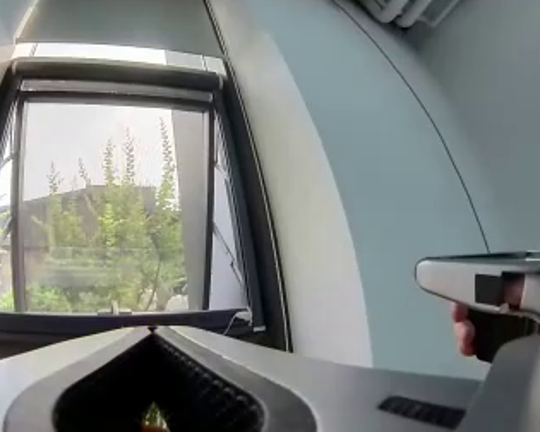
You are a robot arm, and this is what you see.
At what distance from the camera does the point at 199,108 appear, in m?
0.870m

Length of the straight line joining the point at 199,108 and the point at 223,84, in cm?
12.1cm

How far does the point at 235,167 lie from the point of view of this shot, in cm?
75.1cm

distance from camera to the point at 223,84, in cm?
84.8cm

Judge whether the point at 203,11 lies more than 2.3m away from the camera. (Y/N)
N

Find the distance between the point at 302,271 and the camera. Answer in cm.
61.1cm

